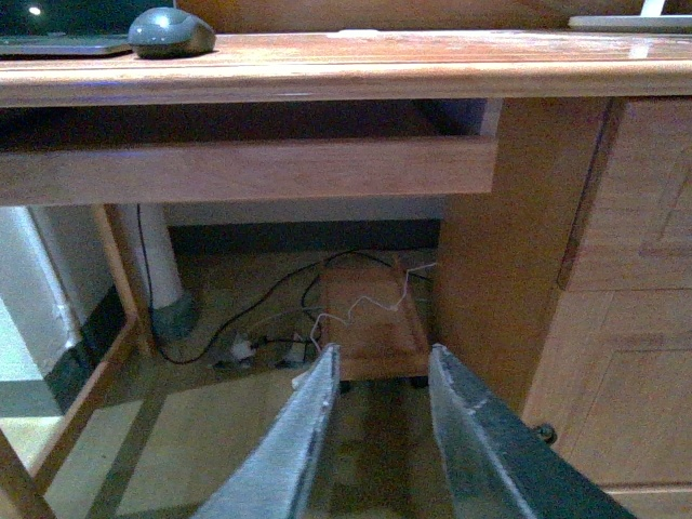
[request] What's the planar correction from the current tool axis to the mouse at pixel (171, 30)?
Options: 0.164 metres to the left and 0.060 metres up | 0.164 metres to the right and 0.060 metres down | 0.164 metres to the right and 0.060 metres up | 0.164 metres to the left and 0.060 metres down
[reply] 0.164 metres to the left and 0.060 metres up
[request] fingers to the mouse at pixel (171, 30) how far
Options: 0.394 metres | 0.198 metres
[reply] 0.394 metres
